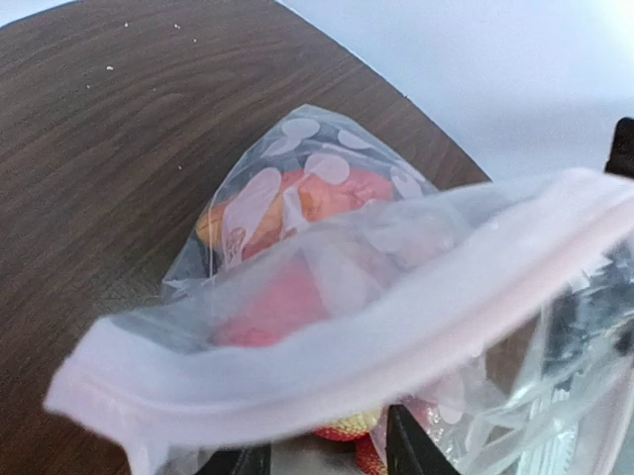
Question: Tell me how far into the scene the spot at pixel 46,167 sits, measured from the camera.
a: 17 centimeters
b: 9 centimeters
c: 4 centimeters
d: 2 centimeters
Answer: a

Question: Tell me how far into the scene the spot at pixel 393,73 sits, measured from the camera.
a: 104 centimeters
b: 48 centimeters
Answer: b

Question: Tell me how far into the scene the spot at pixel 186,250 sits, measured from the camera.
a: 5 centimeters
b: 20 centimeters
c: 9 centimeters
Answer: b

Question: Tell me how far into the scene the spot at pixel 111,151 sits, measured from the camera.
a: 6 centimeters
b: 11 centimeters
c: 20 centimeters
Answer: c

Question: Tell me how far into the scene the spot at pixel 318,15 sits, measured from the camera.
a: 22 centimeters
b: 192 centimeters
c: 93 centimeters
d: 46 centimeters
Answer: d

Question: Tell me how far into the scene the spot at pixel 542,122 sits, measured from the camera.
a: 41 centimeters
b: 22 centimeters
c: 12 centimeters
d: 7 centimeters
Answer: a

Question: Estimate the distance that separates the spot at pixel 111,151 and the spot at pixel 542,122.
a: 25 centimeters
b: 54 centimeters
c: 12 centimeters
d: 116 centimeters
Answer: b

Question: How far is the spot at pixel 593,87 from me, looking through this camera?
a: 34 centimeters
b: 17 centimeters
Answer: a

